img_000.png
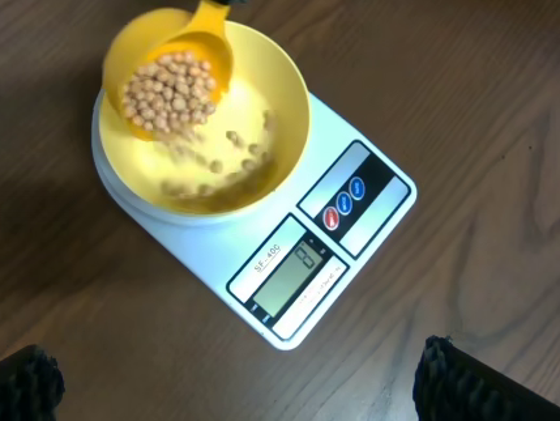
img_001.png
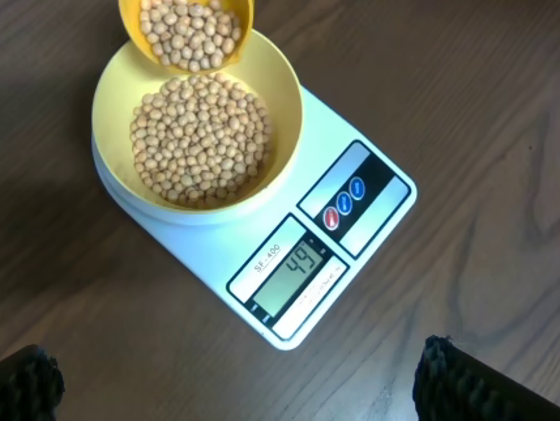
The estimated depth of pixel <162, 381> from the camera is 27 centimeters.
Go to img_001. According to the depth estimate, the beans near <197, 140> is 27 centimeters from the camera.
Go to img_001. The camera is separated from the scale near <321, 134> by 31 centimeters.
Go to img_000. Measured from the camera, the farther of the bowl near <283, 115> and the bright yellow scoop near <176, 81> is the bowl.
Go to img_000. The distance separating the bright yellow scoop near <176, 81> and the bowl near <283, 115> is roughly 8 centimeters.
